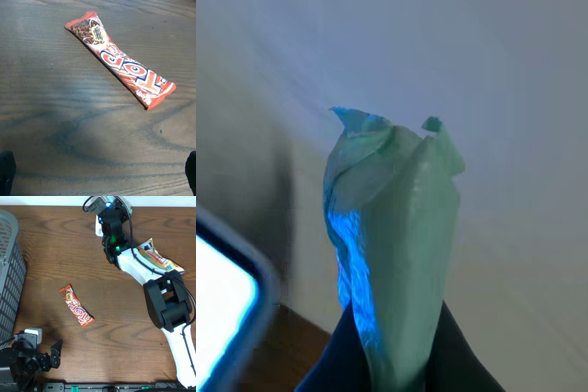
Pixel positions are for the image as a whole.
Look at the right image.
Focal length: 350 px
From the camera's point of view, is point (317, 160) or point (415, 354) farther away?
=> Point (317, 160).
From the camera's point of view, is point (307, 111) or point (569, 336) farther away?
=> Point (569, 336).
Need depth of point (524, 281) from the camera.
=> 9.1 inches.
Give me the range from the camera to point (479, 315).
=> 10.0 inches.
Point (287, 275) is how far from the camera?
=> 9.2 inches.
